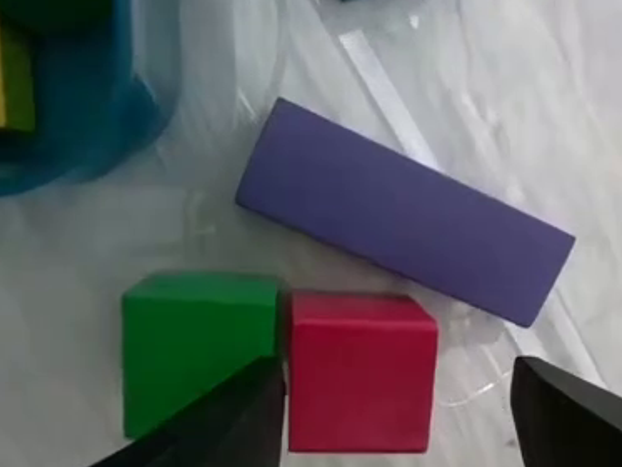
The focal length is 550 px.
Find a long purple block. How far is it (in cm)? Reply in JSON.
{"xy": [329, 184], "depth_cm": 12.3}
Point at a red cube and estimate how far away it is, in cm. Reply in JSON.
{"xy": [362, 336], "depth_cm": 11.4}
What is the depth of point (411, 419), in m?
0.119
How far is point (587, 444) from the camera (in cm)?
7.8
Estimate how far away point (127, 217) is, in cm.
13.4
